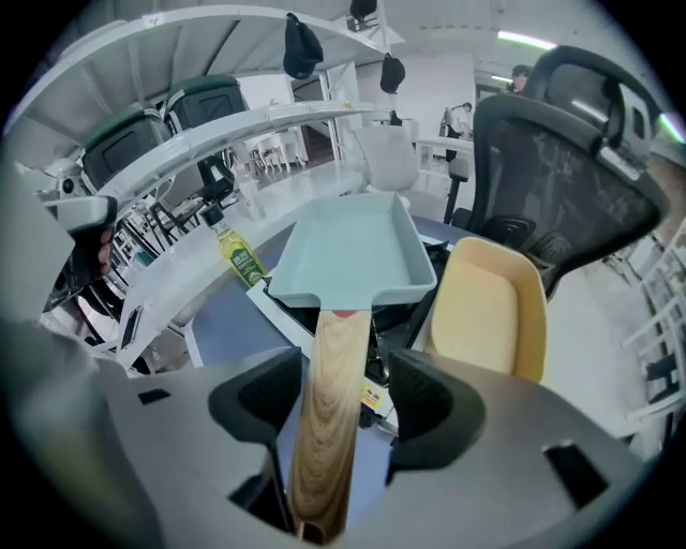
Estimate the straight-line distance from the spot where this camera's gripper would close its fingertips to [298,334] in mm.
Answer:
95

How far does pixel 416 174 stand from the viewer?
3.315ft

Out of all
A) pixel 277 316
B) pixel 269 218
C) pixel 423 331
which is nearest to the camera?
pixel 423 331

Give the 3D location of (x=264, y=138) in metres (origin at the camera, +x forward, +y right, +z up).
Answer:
(2.650, -1.709, 2.811)

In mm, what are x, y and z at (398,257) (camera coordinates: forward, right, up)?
(220, 74, 19)

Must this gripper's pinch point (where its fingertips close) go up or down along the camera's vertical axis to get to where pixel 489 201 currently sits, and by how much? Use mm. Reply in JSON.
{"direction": "up", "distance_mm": 233}

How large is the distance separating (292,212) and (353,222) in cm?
43.2

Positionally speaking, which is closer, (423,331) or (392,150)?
(423,331)

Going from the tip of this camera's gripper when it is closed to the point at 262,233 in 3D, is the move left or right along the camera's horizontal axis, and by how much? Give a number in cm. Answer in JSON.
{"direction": "left", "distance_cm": 29.9}

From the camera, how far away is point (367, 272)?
21.0cm

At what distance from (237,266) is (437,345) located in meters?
0.310

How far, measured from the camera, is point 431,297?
0.191 metres

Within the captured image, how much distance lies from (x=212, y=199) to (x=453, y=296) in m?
1.973

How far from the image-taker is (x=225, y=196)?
4.644 feet

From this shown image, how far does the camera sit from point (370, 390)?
132 mm

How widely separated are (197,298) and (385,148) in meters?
1.188

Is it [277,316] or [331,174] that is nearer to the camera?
[277,316]

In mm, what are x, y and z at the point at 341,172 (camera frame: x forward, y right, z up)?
(998, -24, 674)

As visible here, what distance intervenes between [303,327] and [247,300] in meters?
0.217

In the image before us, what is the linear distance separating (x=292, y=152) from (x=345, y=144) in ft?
7.601

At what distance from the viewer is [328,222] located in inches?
11.84

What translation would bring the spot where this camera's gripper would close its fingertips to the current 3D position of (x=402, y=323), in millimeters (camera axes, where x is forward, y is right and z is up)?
(70, 73, -7)

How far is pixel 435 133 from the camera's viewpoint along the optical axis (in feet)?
9.755

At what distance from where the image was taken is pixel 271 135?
2577 millimetres

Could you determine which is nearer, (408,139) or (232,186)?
(408,139)

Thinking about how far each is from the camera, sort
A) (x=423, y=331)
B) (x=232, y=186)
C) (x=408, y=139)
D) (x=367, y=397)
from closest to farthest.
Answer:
(x=367, y=397)
(x=423, y=331)
(x=408, y=139)
(x=232, y=186)

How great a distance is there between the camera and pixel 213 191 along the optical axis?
121.8 centimetres
